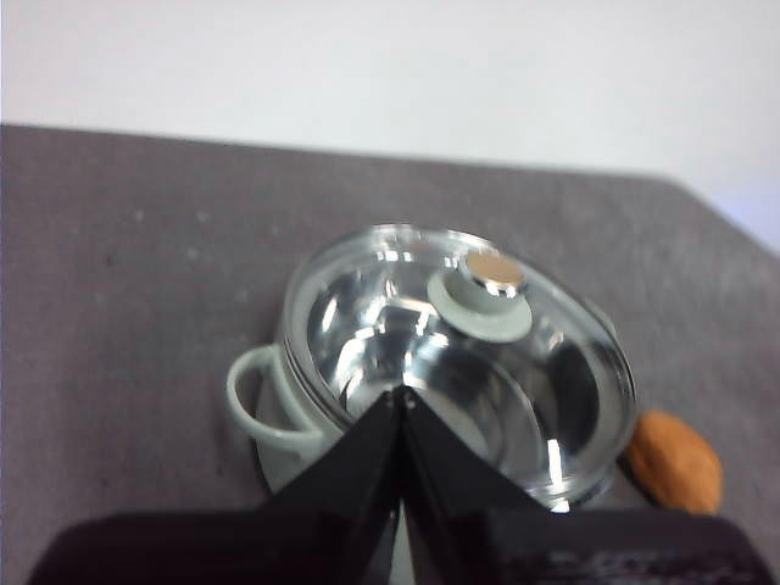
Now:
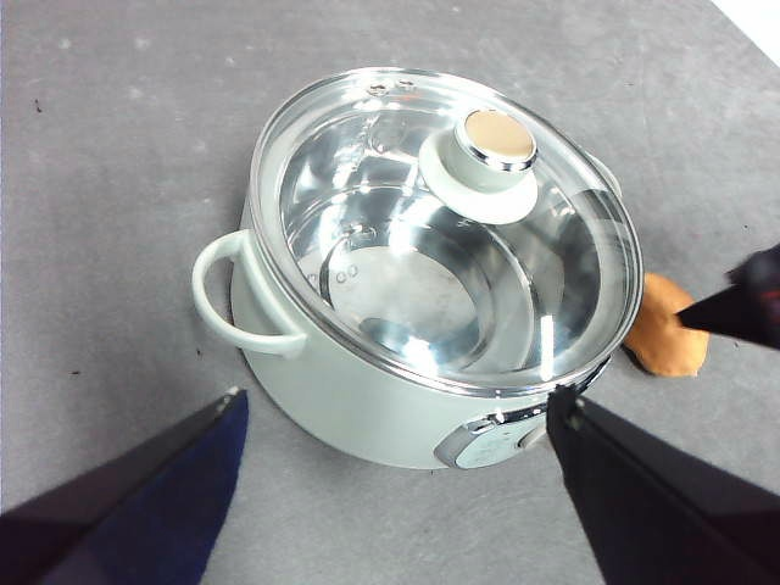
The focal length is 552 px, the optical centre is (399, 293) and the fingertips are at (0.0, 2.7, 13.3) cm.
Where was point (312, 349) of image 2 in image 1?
[326, 446]
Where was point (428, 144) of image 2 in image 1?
[436, 279]
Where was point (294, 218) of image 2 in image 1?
[319, 345]
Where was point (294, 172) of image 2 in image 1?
[322, 305]
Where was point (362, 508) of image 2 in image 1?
out of view
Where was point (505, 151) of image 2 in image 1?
[500, 280]
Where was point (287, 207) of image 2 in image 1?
[313, 333]
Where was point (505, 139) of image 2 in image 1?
[500, 271]
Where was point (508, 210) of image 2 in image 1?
[508, 329]
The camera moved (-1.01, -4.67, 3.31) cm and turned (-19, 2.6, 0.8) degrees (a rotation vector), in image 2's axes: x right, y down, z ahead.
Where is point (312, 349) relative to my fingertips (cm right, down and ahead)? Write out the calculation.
In image 1: (326, 446)
Lens distortion: small
Corrected for the turn = (326, 446) rotated by (19, -2.6, -0.8) degrees = (304, 261)
Parallax in y = 261 - 349 = -88 px
Pixels from centre = 261 - 293 = -32 px
Depth = (focal length · move down - pixels from centre · move ahead) / parallax = (552 · (-4.67) - (-32) · 3.31) / (-88) = (-2577.84 - (-105.92)) / (-88) = -2471.92 / (-88) = 28.1 cm
Right of the camera = (x - centre x) · depth / focal length = (312 - 399) · 28.1 / 552 = -4.4 cm
Down from the camera = (y - centre y) · depth / focal length = (349 - 293) · 28.1 / 552 = 2.9 cm
From the fingertips = (right, down, depth) - fingertips = (-4.4, 2.9, 28.1) - (0.0, 2.7, 13.3) = (-4.4, 0.2, 14.8) cm
Between the fingers? no
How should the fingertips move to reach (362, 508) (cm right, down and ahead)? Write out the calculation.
In image 1: out of view, so can't triangulate
Depth ≈ 35.7 cm
Right of the camera = (x - centre x) · depth / focal length = (362 - 399) · 35.7 / 552 = -2.4 cm
Down from the camera = (y - centre y) · depth / focal length = (508 - 293) · 35.7 / 552 = 13.9 cm
From the fingertips = (right, down, depth) - fingertips = (-2.4, 13.9, 35.7) - (0.0, 2.7, 13.3) = (-2.4, 11.2, 22.4) cm
Between the fingers? no
